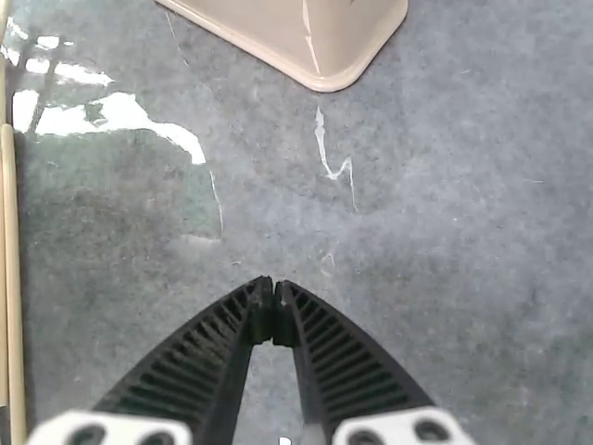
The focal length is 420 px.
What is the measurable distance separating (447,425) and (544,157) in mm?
151

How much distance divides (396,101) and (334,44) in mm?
41

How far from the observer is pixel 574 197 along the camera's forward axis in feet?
0.586

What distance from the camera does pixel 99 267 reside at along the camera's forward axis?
0.662ft

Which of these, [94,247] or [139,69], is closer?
[94,247]

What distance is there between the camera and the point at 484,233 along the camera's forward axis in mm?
180

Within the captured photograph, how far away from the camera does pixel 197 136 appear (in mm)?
216

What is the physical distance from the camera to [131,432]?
72 mm

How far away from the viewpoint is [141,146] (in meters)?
0.219

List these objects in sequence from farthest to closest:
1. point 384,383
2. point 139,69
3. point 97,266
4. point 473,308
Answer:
point 139,69 → point 97,266 → point 473,308 → point 384,383

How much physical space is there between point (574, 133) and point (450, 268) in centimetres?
8.4

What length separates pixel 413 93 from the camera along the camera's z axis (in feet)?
0.673

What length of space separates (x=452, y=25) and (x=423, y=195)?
0.093 meters

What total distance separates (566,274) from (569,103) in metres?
0.080

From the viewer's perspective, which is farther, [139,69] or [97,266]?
[139,69]

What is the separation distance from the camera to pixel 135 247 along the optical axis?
0.663 ft

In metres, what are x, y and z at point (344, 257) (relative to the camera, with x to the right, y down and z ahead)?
(0.017, 0.015, 0.186)

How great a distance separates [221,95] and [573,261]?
18.2 centimetres

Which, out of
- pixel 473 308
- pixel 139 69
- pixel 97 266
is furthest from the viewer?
pixel 139 69

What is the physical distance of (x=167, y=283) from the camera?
0.194 meters

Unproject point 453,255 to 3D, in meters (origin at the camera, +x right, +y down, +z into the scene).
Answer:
(0.063, 0.014, 0.179)

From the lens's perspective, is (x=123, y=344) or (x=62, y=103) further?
(x=62, y=103)

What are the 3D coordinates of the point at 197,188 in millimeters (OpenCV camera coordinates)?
(-53, -17, 207)
